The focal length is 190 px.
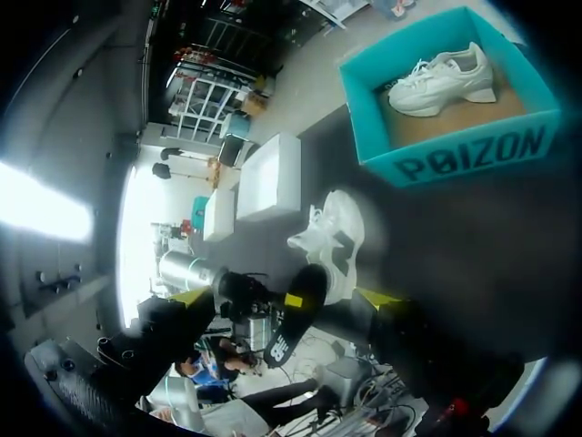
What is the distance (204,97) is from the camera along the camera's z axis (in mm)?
3337

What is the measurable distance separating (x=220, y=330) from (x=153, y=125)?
16.896 ft

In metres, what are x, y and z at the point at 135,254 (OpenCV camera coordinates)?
(-3.330, 0.778, 3.298)

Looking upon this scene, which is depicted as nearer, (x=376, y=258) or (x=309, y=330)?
(x=376, y=258)

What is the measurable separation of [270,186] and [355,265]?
554 mm

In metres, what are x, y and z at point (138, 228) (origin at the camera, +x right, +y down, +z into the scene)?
(-3.325, 0.212, 3.444)

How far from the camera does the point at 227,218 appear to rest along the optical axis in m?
1.279

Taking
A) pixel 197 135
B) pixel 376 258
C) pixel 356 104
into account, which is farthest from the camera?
pixel 197 135

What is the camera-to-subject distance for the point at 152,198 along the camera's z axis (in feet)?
12.225

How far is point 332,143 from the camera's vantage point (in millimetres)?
568

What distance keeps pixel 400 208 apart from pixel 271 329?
6.968 feet

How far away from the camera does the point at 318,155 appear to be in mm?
618

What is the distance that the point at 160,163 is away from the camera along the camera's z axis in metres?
3.829

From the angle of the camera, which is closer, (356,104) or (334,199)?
(356,104)

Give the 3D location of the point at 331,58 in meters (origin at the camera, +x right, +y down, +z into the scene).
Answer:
(0.574, -1.980, 1.695)

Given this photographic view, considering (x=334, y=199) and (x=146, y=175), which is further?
(x=146, y=175)

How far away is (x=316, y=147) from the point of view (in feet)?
2.079

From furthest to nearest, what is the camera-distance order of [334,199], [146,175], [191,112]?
[146,175] → [191,112] → [334,199]

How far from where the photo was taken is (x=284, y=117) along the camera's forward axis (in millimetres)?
2413

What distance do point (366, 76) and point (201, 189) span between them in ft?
15.283

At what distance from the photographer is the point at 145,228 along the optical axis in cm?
352.8

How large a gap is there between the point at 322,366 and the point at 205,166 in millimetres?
4817

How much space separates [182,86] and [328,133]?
4351mm
